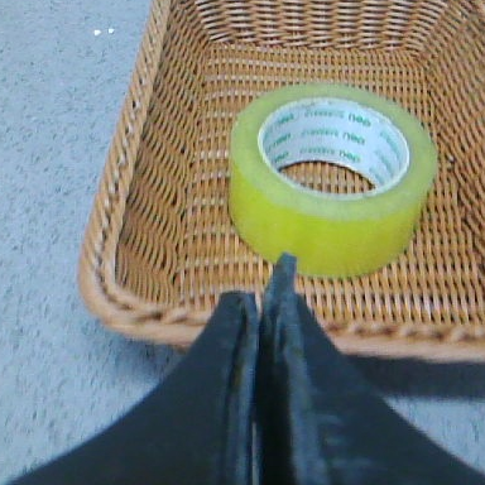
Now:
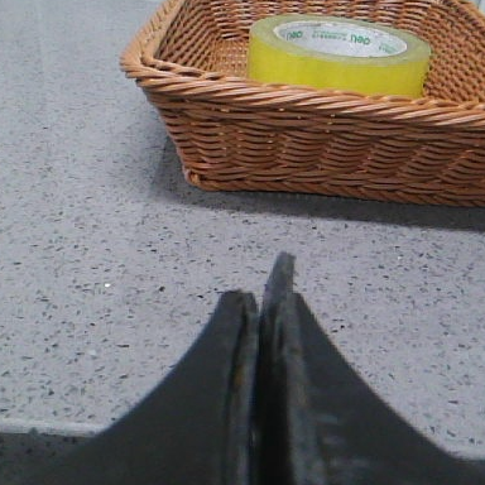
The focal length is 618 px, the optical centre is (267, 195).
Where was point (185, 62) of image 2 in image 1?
[162, 155]
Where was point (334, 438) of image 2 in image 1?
on the gripper
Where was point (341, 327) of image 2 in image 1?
out of view
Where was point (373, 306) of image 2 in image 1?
out of view
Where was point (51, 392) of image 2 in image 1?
out of view
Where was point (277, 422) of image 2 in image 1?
on the gripper
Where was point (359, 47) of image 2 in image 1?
[357, 125]
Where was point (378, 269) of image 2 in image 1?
out of view
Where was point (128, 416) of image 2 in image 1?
on the gripper
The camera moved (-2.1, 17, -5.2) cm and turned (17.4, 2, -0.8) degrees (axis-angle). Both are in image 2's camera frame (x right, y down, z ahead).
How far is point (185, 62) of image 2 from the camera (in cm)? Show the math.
Match in image 1: (162, 155)
Lens distortion: small
Corrected for the turn = (162, 155) rotated by (-17.4, -2, 0.8) degrees = (136, 344)
Shift in y = 344 - 62 = 282 px
Pixels from centre = 344 - 195 = 149 px
Depth = (focal length * move down - pixels from centre * move ahead) / shift = (618 * 17 - 149 * (-5.2)) / 282 = (10506 - (-774.8)) / 282 = 11280.8 / 282 = 40.0 cm
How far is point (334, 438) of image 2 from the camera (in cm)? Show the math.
Match in image 1: it moves with the camera, so can't triangulate
Depth by eye ~ 6.8 cm
